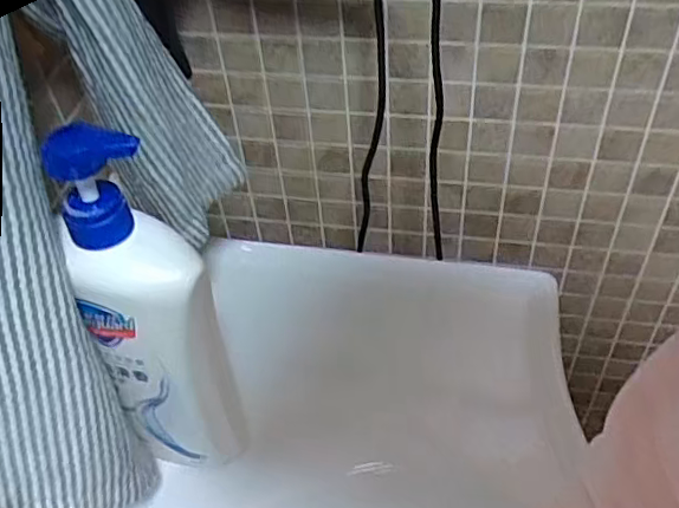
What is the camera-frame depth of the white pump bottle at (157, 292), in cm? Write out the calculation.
Edges: (98, 126), (183, 464)
Physical span across the view ≈ 21.6 cm
Span in the image = √((183 - 98)² + (464 - 126)²) = 349 px
Focal length ≈ 690 px
Depth = focal length × physical span / span in the image = 690 × 21.6 / 349 = 42.7 cm
